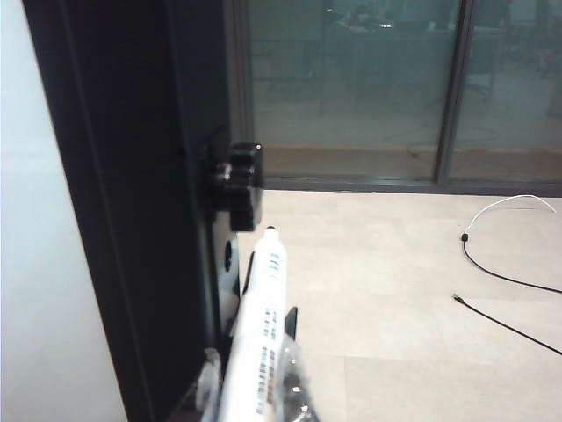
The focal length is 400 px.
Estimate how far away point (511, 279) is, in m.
1.52
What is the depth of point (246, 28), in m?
1.80
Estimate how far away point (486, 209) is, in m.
2.05
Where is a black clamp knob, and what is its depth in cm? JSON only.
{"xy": [239, 178], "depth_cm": 9.0}
